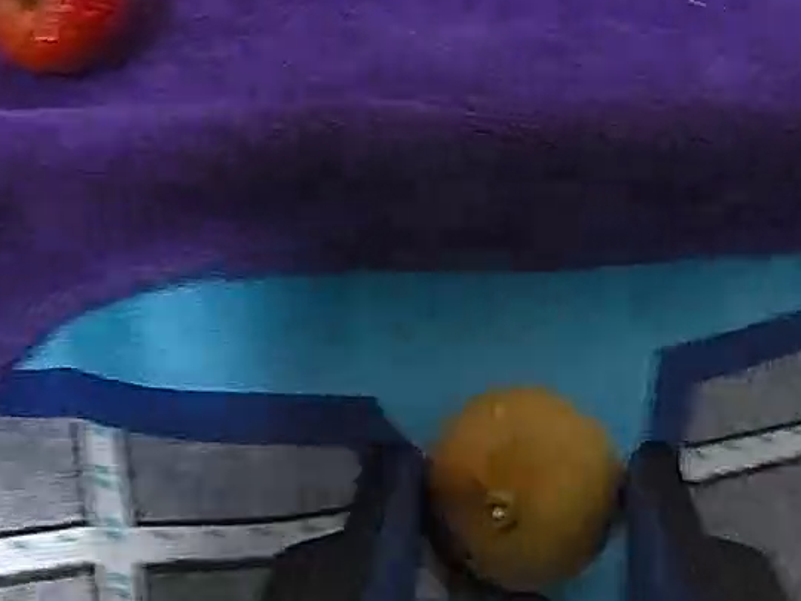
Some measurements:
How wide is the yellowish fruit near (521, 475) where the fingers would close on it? 2.5 centimeters
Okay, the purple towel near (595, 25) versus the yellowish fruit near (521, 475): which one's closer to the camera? the yellowish fruit
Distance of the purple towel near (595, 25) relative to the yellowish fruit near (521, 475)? 9.8 centimeters
